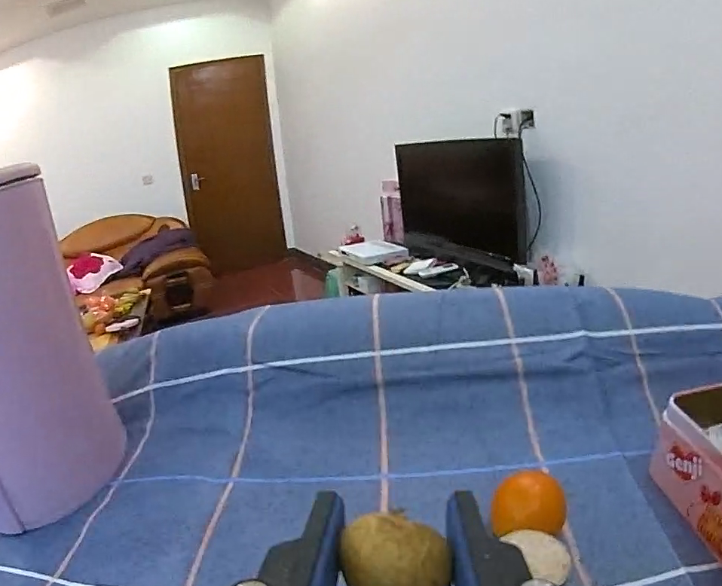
How far does pixel (355, 527) lie from the point of view of this shot? No need to be exact.
About 0.1 meters
Is pixel (204, 286) farther from the camera than pixel (370, 249), or is it the other way around?
Pixel (204, 286)
Does pixel (573, 80) sit beyond the 0.5 meters mark from the camera?
Yep
Find the distance between pixel (268, 134) and pixel (573, 80). No need to be exact.
About 3.3 meters
Distance, pixel (370, 249) to pixel (237, 331)? No need to be exact.
About 1.9 meters
Estimate depth: pixel (237, 331). No need to be exact.
About 0.3 meters
How far off is pixel (71, 62) from whoever took this picture? No need to be exact.
About 3.2 meters
Checking: how far is pixel (268, 134) from my camera right now? No need to be exact.
About 4.1 meters
